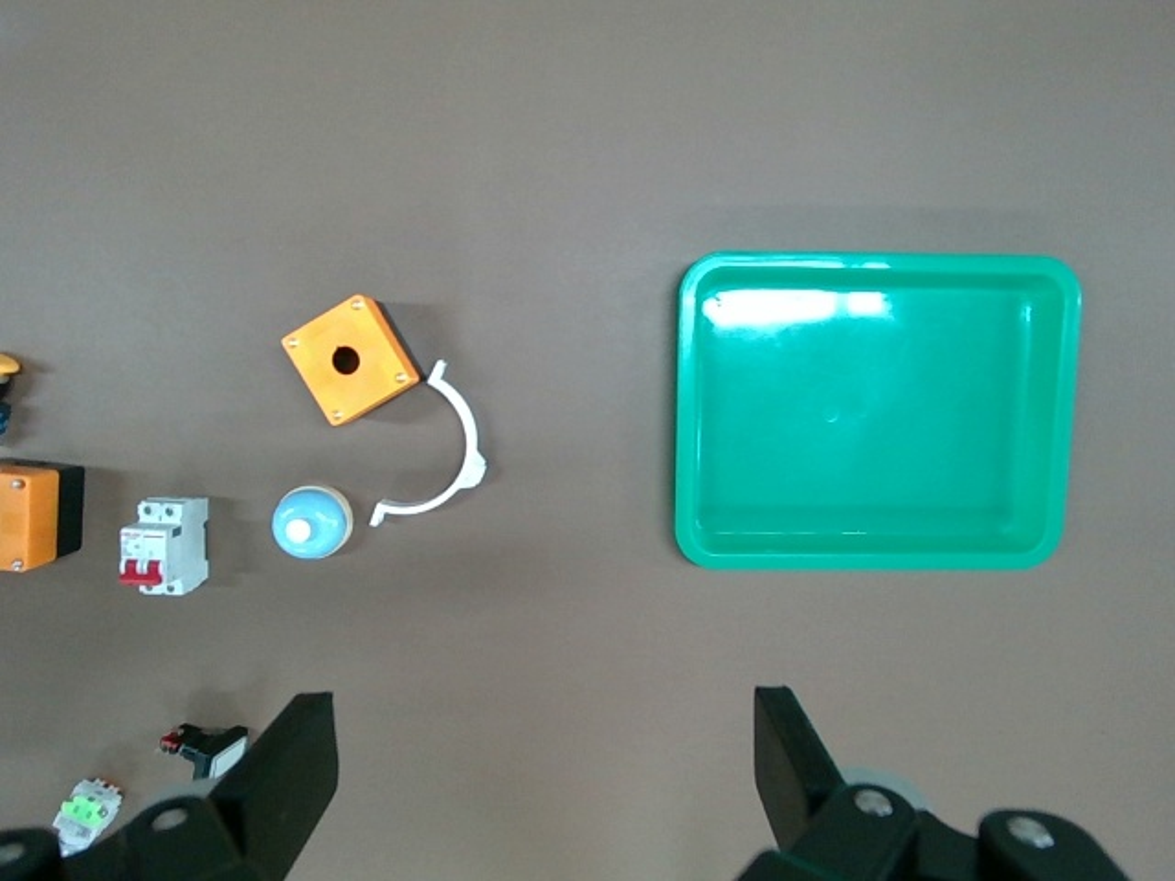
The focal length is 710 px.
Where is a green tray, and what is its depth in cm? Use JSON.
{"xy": [874, 402], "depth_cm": 61.2}
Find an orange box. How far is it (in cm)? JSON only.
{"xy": [353, 362], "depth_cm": 55.1}
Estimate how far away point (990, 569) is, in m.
0.60
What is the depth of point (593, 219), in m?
0.59
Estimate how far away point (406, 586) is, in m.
0.63
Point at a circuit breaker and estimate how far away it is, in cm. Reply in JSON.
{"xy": [166, 546], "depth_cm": 55.6}
